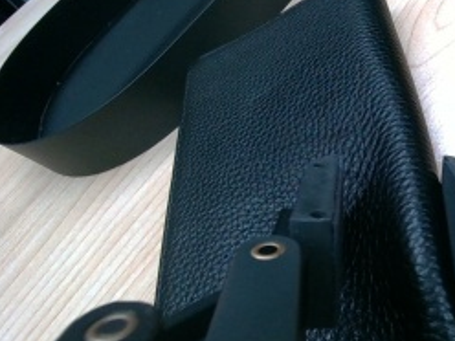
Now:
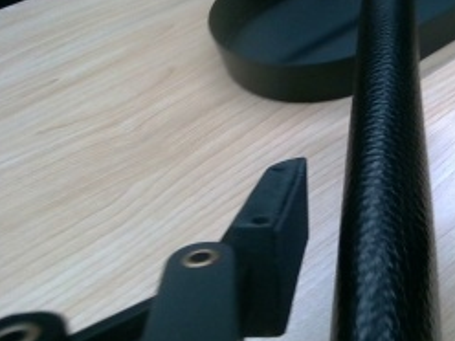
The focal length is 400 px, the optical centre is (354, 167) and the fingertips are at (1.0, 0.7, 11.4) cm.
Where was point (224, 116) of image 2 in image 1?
[33, 217]
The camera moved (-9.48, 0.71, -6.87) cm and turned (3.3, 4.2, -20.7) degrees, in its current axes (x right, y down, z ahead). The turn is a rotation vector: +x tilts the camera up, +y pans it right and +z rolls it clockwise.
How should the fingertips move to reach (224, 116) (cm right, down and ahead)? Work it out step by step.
Match in image 1: (33, 217)
Lens distortion: small
Corrected for the turn = (33, 217) rotated by (-3.3, -4.2, 20.7) degrees = (-19, 114)
Disparity in x = -19 - 224 = -243 px
Pixels from centre = -19 - 354 = -373 px
Depth = (focal length × move right - pixels from centre × move ahead) / disparity = (400 × (-9.48) - (-373) × (-6.87)) / (-243) = (-3792 - 2562.51) / (-243) = -6354.51 / (-243) = 26.2 cm
Right of the camera = (x - centre x) × depth / focal length = (224 - 354) × 26.2 / 400 = -8.5 cm
Down from the camera = (y - centre y) × depth / focal length = (116 - 167) × 26.2 / 400 = -3.3 cm
From the fingertips = (right, down, depth) - fingertips = (-8.5, -3.3, 26.2) - (1.0, 0.7, 11.4) = (-9.5, -4.0, 14.8) cm
Between the fingers? no
